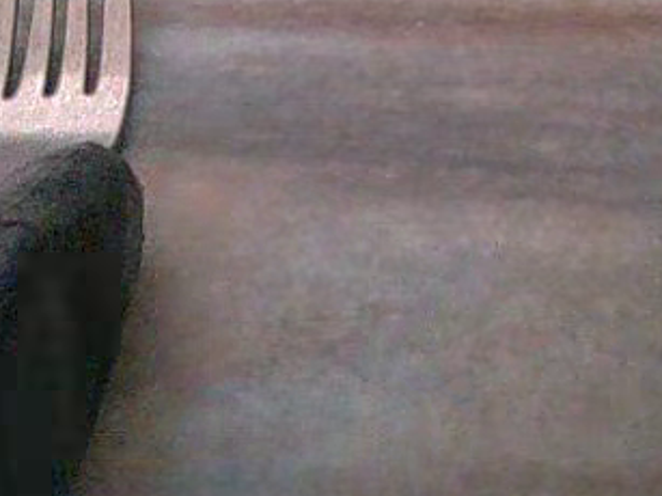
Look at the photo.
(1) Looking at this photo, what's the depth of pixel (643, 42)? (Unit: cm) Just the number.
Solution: 11.4
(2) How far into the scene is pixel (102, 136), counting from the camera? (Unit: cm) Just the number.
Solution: 11.2
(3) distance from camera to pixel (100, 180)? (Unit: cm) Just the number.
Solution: 9.0
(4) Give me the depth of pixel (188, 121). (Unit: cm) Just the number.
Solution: 11.3
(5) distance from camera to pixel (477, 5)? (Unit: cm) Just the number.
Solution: 11.9
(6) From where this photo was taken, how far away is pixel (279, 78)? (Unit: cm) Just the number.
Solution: 11.4
